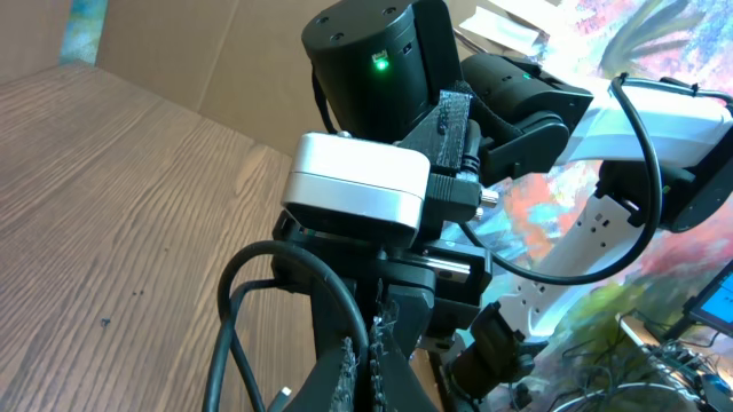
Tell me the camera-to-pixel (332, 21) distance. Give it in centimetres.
18.5 cm
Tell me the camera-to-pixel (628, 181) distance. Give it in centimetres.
37.4 cm
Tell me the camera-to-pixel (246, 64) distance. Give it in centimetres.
80.9 cm
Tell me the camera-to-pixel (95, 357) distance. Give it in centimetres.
34.8 cm
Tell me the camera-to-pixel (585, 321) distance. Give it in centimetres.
143.7 cm
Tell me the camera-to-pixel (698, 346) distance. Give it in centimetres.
128.8 cm
